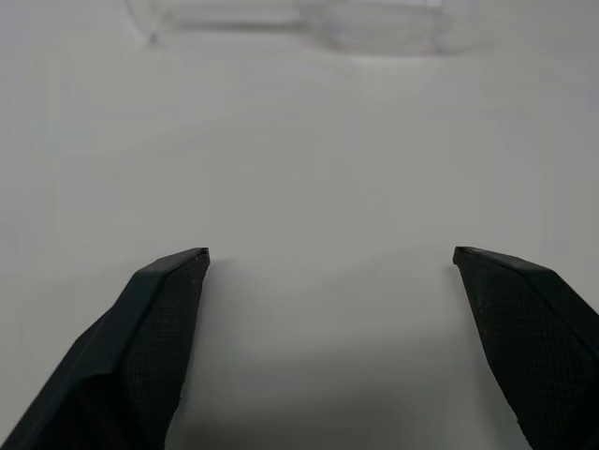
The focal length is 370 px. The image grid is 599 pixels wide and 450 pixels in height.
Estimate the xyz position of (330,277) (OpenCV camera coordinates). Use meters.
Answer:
(0.010, 0.014, 0.102)

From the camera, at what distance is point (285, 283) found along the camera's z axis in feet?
0.329

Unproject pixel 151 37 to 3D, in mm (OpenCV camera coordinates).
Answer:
(-65, -85, 165)

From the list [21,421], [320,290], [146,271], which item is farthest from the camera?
[320,290]

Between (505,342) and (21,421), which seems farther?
(505,342)

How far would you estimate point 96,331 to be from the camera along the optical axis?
0.061 m

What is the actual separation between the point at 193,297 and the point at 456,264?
7.1cm

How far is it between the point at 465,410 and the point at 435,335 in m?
0.018

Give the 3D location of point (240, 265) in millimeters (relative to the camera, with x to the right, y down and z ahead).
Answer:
(-15, 11, 102)

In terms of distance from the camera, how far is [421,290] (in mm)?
100

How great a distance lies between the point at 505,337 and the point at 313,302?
0.045 m

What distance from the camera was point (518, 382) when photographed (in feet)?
0.241

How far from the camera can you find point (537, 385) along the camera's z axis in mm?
69

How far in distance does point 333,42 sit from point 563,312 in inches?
6.00

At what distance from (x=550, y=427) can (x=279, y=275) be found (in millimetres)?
65

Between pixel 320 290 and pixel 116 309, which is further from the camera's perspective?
pixel 320 290

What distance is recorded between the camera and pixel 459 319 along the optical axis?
0.315 ft

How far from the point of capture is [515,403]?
74 millimetres

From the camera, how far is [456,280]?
0.101 meters

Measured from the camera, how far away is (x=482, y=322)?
0.085m

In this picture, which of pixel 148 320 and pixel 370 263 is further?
pixel 370 263

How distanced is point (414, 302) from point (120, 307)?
0.071 m

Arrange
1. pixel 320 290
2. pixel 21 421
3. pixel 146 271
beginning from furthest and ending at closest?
pixel 320 290, pixel 146 271, pixel 21 421
